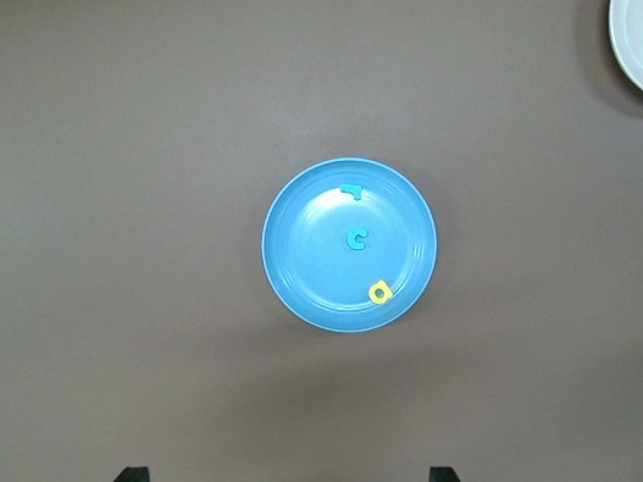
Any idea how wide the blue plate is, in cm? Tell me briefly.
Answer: Best guess: 19.7 centimeters.
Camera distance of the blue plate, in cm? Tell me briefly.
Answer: The blue plate sits about 54.9 centimeters away.
